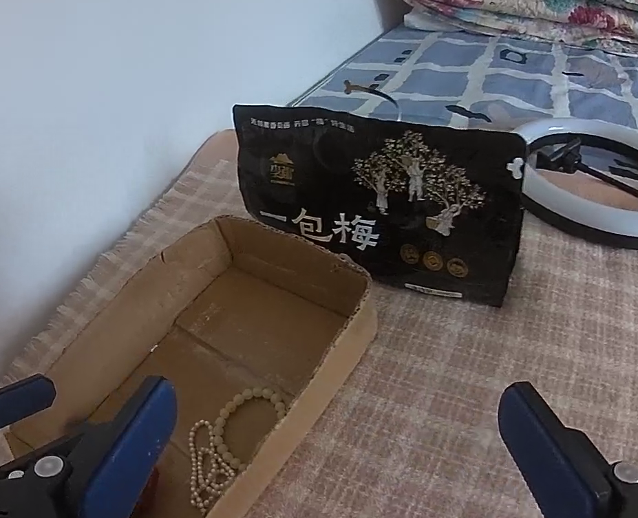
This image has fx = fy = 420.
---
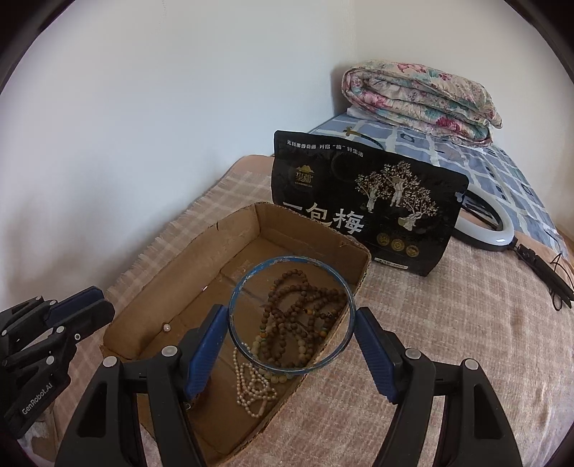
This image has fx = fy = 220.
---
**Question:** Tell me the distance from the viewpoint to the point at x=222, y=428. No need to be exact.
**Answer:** Approximately 15 centimetres

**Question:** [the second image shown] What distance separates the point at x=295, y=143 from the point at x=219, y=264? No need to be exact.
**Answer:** Approximately 18 centimetres

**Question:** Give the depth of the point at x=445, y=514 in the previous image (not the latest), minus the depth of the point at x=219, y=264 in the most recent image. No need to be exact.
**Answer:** -6 centimetres

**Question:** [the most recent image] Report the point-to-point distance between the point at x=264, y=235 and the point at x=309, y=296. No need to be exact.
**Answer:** Approximately 11 centimetres

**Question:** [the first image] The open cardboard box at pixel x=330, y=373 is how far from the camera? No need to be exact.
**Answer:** Approximately 26 centimetres

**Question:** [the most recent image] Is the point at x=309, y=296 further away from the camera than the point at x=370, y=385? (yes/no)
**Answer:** Yes

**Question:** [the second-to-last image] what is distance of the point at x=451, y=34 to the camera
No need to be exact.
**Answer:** Approximately 89 centimetres

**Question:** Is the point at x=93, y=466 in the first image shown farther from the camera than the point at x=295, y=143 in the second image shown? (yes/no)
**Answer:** No

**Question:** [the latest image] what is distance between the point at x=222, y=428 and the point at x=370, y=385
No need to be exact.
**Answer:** Approximately 15 centimetres

